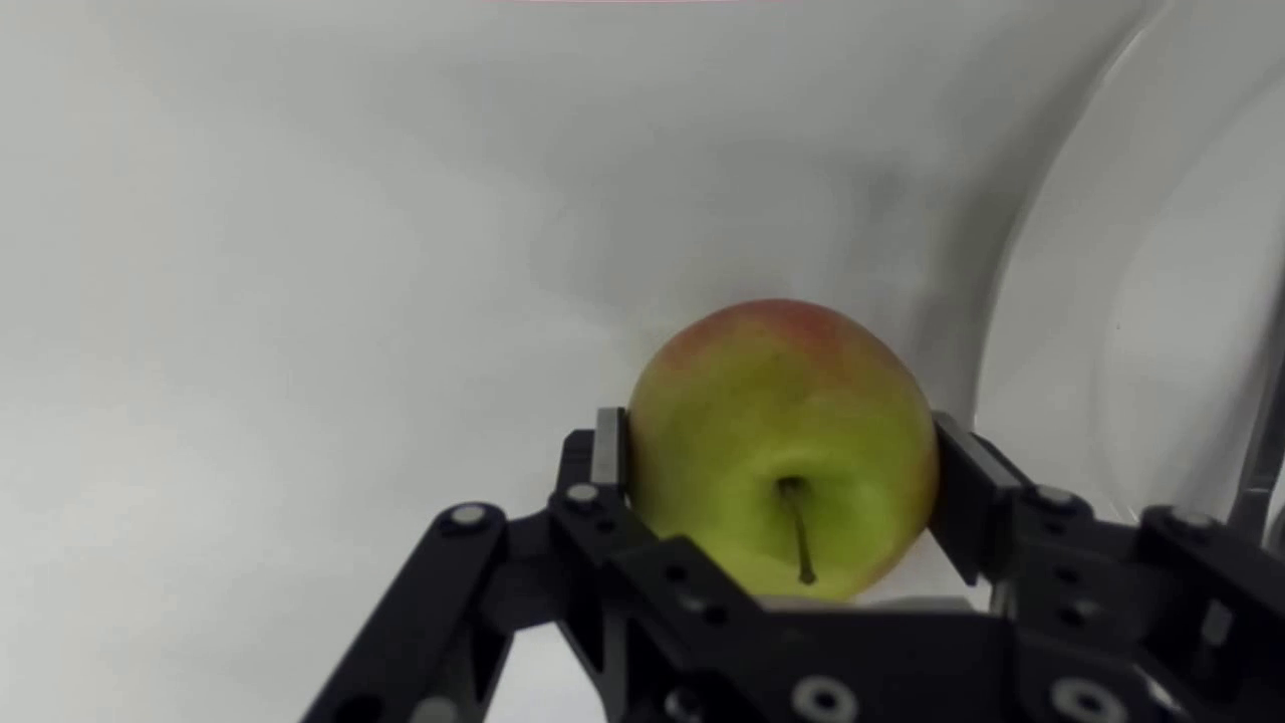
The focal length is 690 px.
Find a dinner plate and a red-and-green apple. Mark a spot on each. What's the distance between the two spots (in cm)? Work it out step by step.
Dinner plate: pixel (1053, 352), depth ≈ 18.4 cm
Red-and-green apple: pixel (778, 402), depth ≈ 13.5 cm
Difference across the image ≈ 8.5 cm
Depth difference = 18.4 - 13.5 = 4.9 cm
Straight-line distance = sqrt(difference across the image^2 + depth difference^2) = sqrt(8.5^2 + 4.9^2) = 9.8 cm
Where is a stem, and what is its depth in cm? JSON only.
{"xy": [800, 533], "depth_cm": 13.9}
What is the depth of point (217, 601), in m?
0.202
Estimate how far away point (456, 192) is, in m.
0.170
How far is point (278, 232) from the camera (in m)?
0.170
